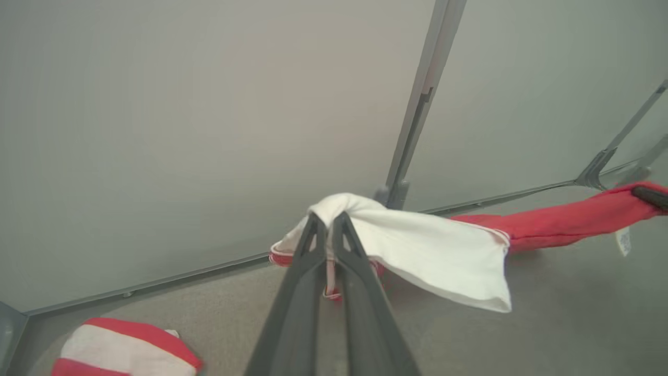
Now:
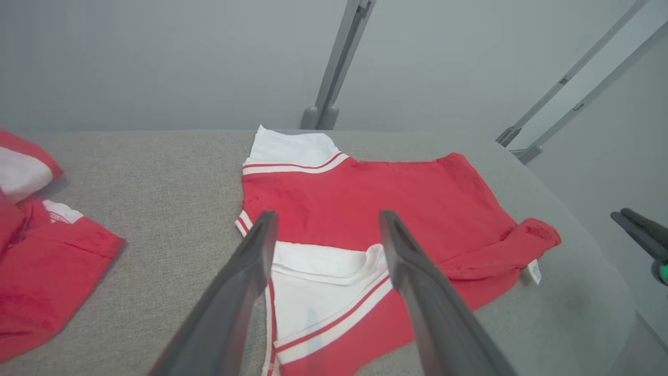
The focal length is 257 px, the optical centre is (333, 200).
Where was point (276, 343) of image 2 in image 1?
out of view
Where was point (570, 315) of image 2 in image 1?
out of view
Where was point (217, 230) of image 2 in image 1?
out of view
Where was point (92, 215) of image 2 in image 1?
out of view
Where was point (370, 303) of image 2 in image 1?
out of view
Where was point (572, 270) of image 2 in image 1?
out of view
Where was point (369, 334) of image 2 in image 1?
out of view
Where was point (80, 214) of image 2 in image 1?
out of view
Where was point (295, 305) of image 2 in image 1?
out of view
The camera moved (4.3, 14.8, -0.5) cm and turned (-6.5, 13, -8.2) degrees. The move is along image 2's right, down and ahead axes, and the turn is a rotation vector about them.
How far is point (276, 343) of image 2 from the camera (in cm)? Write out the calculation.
Same point in image 1: out of view, so can't triangulate
Depth by eye ≈ 20.0 cm
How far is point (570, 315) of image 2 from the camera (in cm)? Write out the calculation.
Same point in image 1: out of view, so can't triangulate
Depth by eye ≈ 35.0 cm
